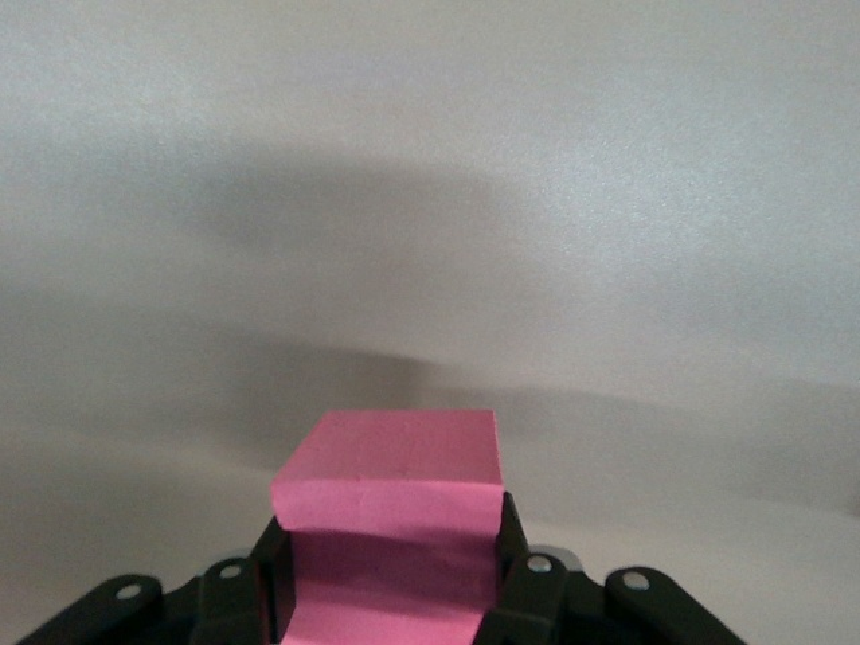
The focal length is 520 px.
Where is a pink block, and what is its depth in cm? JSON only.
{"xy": [386, 497], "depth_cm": 12.7}
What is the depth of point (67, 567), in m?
0.281
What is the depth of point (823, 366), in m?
0.226
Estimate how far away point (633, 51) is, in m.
0.201
